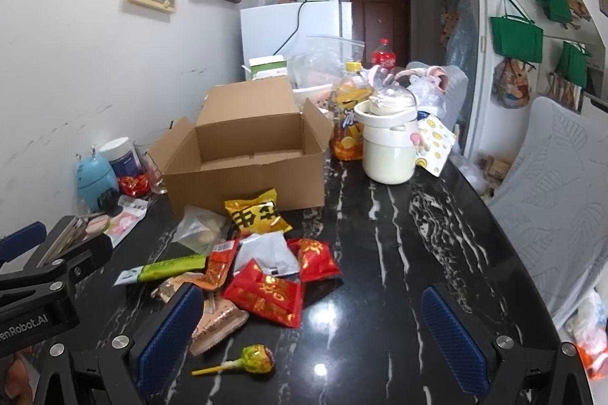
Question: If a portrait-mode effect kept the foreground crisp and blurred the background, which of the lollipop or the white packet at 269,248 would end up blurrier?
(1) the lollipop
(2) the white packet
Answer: (2)

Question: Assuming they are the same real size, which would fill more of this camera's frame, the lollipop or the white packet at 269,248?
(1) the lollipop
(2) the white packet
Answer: (1)

